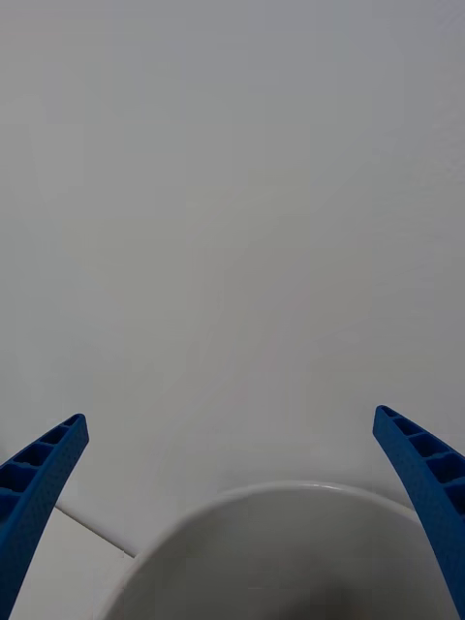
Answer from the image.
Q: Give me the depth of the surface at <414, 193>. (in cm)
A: 17.2 centimeters
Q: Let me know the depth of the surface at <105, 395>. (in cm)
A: 35.1 centimeters
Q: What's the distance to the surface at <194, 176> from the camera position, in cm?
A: 22.7 centimeters
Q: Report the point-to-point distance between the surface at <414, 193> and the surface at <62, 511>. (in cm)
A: 57.6 centimeters
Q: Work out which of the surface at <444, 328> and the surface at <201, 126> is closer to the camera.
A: The surface at <444, 328>
